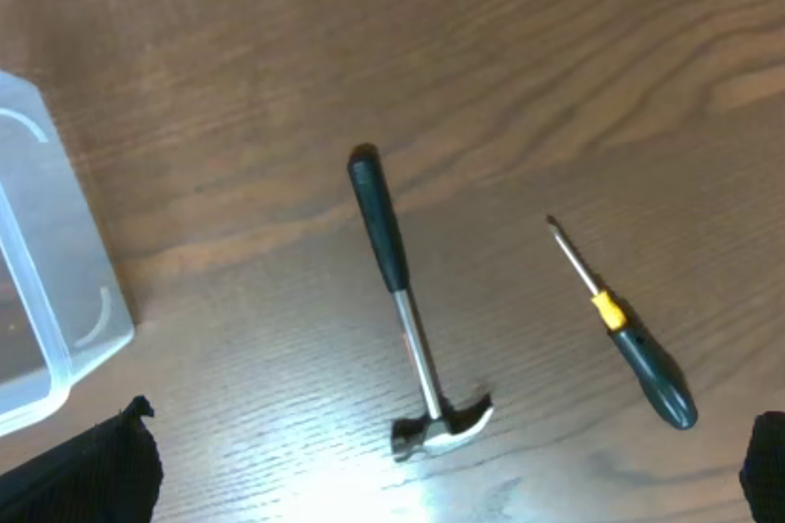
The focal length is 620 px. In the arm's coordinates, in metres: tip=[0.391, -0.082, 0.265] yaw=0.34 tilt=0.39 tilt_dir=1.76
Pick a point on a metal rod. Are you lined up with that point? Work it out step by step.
Metal rod: pixel (406, 309)
Spot straight below the gripper: (419, 278)
Offset right in the image ~ -0.008 m
Offset up in the image ~ -0.019 m
Image right, in the arm's axes = (cos(yaw), sin(yaw)) = (cos(0.34), sin(0.34)) = (0.943, 0.333)
Image up, in the arm's axes = (-sin(yaw), cos(yaw)) = (-0.333, 0.943)
Move = offset right * image right + offset up * image up = -0.008 * (0.943, 0.333) + (-0.019) * (-0.333, 0.943) = (-0.001, -0.021) m
Target = tip + move = (0.391, -0.082) + (-0.001, -0.021) = (0.390, -0.103) m
Length of the move = sqrt((-0.001)**2 + (-0.021)**2) = 0.021 m
Lined up (within 0.02 m)? 0.021 >= 0.02, so no
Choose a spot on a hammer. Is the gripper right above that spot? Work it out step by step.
Hammer: pixel (433, 432)
Spot straight below the gripper: (419, 278)
Offset right in the image ~ 0.008 m
Offset up in the image ~ -0.094 m
Image right, in the arm's axes = (cos(yaw), sin(yaw)) = (cos(0.34), sin(0.34)) = (0.943, 0.333)
Image up, in the arm's axes = (-sin(yaw), cos(yaw)) = (-0.333, 0.943)
Move = offset right * image right + offset up * image up = 0.008 * (0.943, 0.333) + (-0.094) * (-0.333, 0.943) = (0.039, -0.086) m
Target = tip + move = (0.391, -0.082) + (0.039, -0.086) = (0.430, -0.168) m
Length of the move = sqrt(0.039**2 + (-0.086)**2) = 0.094 m
Lined up (within 0.02 m)? 0.094 >= 0.02, so no
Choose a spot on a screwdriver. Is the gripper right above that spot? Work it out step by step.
Screwdriver: pixel (655, 370)
Spot straight below the gripper: (419, 278)
Offset right in the image ~ 0.141 m
Offset up in the image ~ -0.054 m
Image right, in the arm's axes = (cos(yaw), sin(yaw)) = (cos(0.34), sin(0.34)) = (0.943, 0.333)
Image up, in the arm's axes = (-sin(yaw), cos(yaw)) = (-0.333, 0.943)
Move = offset right * image right + offset up * image up = 0.141 * (0.943, 0.333) + (-0.054) * (-0.333, 0.943) = (0.151, -0.004) m
Target = tip + move = (0.391, -0.082) + (0.151, -0.004) = (0.542, -0.086) m
Length of the move = sqrt(0.151**2 + (-0.004)**2) = 0.151 m
Lined up (within 0.02 m)? 0.151 >= 0.02, so no
